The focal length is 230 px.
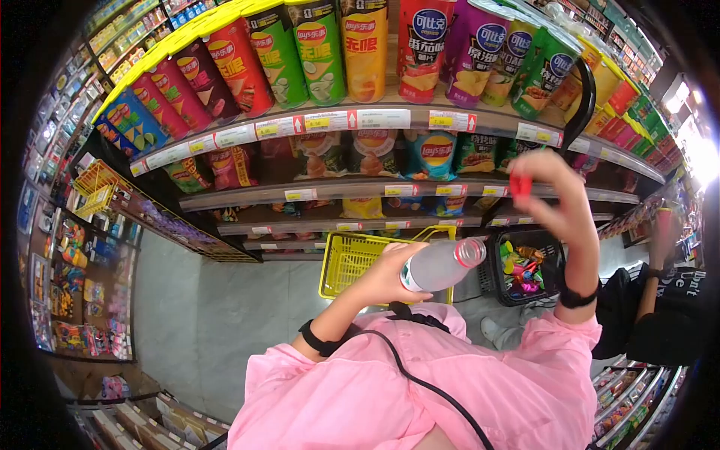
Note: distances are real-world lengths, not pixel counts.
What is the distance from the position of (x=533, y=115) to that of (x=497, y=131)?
17.0 centimetres

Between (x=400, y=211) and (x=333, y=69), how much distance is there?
0.631 metres

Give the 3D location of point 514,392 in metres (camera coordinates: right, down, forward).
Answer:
(0.151, 0.169, 0.158)

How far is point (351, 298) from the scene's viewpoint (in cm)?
33.5

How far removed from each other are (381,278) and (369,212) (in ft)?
1.732

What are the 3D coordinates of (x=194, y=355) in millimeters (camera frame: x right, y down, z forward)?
(-1365, 988, 1212)

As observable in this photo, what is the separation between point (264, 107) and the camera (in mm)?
361

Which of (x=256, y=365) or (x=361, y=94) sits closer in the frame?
(x=256, y=365)

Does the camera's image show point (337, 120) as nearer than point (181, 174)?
Yes

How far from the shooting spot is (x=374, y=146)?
21.00 inches

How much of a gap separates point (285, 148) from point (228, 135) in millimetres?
235

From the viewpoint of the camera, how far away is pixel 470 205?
0.849 meters

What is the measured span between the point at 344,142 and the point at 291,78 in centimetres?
29.0

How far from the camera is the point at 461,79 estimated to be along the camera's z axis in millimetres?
308

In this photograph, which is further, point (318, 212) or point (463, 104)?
point (318, 212)

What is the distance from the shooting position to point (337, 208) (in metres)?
0.875

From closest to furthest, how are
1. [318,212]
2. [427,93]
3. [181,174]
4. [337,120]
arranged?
[427,93], [337,120], [181,174], [318,212]

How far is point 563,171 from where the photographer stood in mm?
150

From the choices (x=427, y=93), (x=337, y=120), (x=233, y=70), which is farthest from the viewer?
(x=337, y=120)

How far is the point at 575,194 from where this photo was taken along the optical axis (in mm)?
149

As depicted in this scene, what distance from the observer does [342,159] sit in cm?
59.4

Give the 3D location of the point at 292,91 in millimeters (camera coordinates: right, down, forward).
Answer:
(-133, -240, 335)

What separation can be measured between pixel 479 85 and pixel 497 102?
87 millimetres
